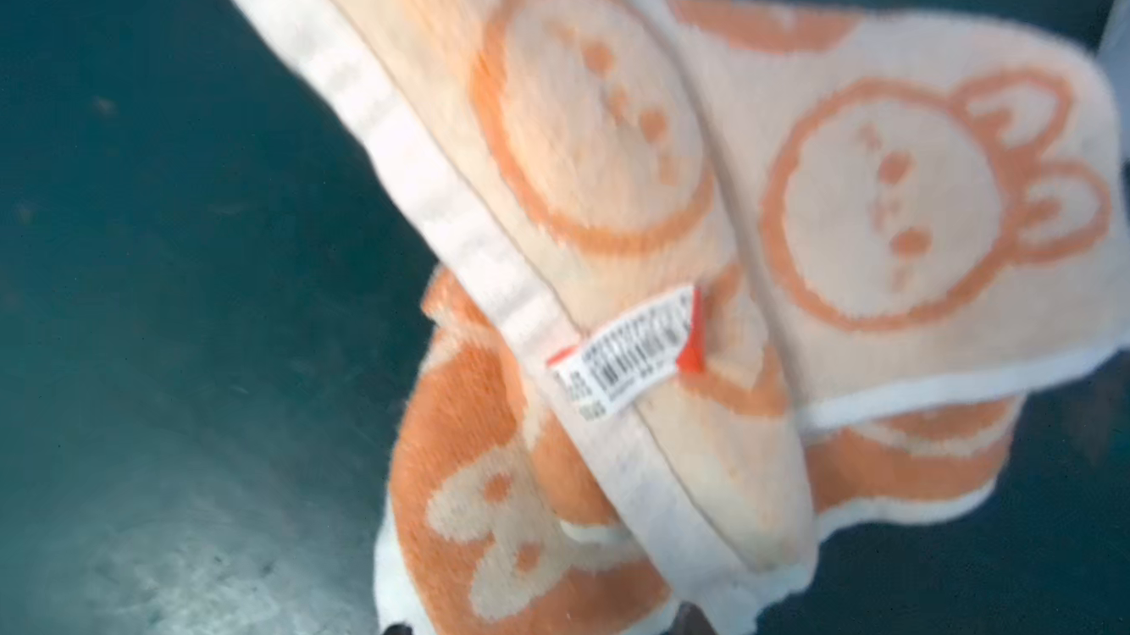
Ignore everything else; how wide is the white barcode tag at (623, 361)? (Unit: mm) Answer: roughly 13 millimetres
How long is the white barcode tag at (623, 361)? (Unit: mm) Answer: roughly 27 millimetres
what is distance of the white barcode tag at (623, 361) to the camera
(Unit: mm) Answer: roughly 103 millimetres
